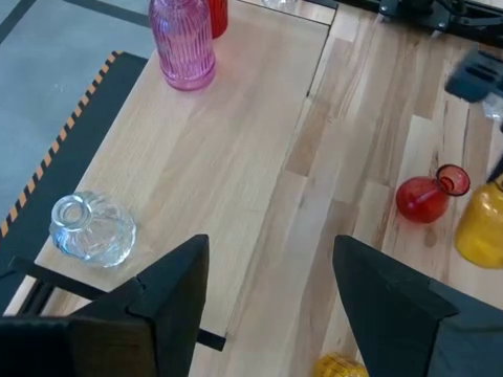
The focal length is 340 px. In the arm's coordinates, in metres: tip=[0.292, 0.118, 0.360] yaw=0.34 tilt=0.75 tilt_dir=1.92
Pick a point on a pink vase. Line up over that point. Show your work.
Pink vase: at (178, 16)
Where the gripper would land: (255, 315)
Offset right in the image ≈ -0.075 m
Offset up in the image ≈ 0.250 m
Image right, in the arm's axes = (cos(yaw), sin(yaw)) = (cos(0.34), sin(0.34)) = (0.943, 0.333)
Image up, in the arm's axes = (-sin(yaw), cos(yaw)) = (-0.333, 0.943)
Move = offset right × image right + offset up × image up = -0.075 × (0.943, 0.333) + 0.250 × (-0.333, 0.943) = (-0.154, 0.211) m
New position = tip + move = (0.292, 0.118) + (-0.154, 0.211) = (0.138, 0.329) m
Distance to move = √((-0.154)² + 0.211²) = 0.261 m
Lined up already (within 0.02 m)? 0.261 ≥ 0.02, so no
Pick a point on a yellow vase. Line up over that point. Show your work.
Yellow vase: at (502, 216)
Where the gripper would land: (255, 315)
Offset right in the image ≈ 0.226 m
Offset up in the image ≈ 0.076 m
Image right, in the arm's axes = (cos(yaw), sin(yaw)) = (cos(0.34), sin(0.34)) = (0.943, 0.333)
Image up, in the arm's axes = (-sin(yaw), cos(yaw)) = (-0.333, 0.943)
Move = offset right × image right + offset up × image up = 0.226 × (0.943, 0.333) + 0.076 × (-0.333, 0.943) = (0.188, 0.147) m
New position = tip + move = (0.292, 0.118) + (0.188, 0.147) = (0.480, 0.265) m
Distance to move = √(0.188² + 0.147²) = 0.239 m
Lined up already (within 0.02 m)? 0.239 ≥ 0.02, so no
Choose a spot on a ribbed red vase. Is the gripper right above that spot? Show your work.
Ribbed red vase: at (220, 25)
Where the gripper would land: (255, 315)
Offset right in the image ≈ -0.043 m
Offset up in the image ≈ 0.327 m
Image right, in the arm's axes = (cos(yaw), sin(yaw)) = (cos(0.34), sin(0.34)) = (0.943, 0.333)
Image up, in the arm's axes = (-sin(yaw), cos(yaw)) = (-0.333, 0.943)
Move = offset right × image right + offset up × image up = -0.043 × (0.943, 0.333) + 0.327 × (-0.333, 0.943) = (-0.149, 0.294) m
New position = tip + move = (0.292, 0.118) + (-0.149, 0.294) = (0.143, 0.412) m
Distance to move = √((-0.149)² + 0.294²) = 0.330 m
Lined up (within 0.02 m)? 0.330 ≥ 0.02, so no
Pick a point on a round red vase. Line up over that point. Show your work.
Round red vase: at (423, 195)
Where the gripper would land: (255, 315)
Offset right in the image ≈ 0.226 m
Offset up in the image ≈ 0.148 m
Image right, in the arm's axes = (cos(yaw), sin(yaw)) = (cos(0.34), sin(0.34)) = (0.943, 0.333)
Image up, in the arm's axes = (-sin(yaw), cos(yaw)) = (-0.333, 0.943)
Move = offset right × image right + offset up × image up = 0.226 × (0.943, 0.333) + 0.148 × (-0.333, 0.943) = (0.164, 0.215) m
New position = tip + move = (0.292, 0.118) + (0.164, 0.215) = (0.456, 0.333) m
Distance to move = √(0.164² + 0.215²) = 0.270 m
Lined up already (within 0.02 m)? 0.270 ≥ 0.02, so no
